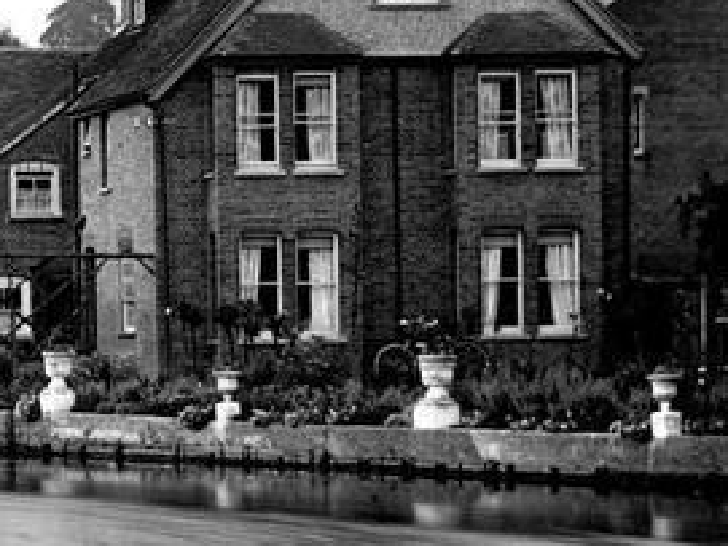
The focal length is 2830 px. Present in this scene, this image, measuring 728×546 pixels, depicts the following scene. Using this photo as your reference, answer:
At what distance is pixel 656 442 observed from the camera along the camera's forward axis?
33.1 meters

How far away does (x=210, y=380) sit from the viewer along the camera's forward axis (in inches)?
1759

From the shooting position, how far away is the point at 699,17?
6153 centimetres

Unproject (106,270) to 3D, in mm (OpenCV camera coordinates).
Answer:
(-4763, -51, 52268)

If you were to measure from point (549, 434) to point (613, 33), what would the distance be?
49.2 feet

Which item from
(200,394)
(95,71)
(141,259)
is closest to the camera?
(200,394)

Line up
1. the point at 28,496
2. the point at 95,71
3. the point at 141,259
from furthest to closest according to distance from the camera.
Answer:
the point at 95,71, the point at 141,259, the point at 28,496

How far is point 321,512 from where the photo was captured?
98.2ft

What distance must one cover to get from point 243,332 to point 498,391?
411 inches

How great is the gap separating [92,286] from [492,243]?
30.2ft

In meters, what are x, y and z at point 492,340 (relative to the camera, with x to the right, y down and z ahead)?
(2.16, 1.12, 47.36)

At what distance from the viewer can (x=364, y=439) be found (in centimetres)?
3671

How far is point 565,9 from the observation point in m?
48.3

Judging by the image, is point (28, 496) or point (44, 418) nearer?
point (28, 496)

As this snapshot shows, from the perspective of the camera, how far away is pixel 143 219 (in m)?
49.4

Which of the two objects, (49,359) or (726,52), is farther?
(726,52)

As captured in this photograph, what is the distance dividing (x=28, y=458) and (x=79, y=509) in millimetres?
11618

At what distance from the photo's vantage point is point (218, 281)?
46953 millimetres

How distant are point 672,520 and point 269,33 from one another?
1997 centimetres

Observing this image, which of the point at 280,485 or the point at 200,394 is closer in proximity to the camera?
the point at 280,485

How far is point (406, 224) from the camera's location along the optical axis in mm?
47784

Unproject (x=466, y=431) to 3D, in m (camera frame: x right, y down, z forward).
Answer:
(1.28, 1.99, 35.60)

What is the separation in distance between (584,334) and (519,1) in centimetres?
579
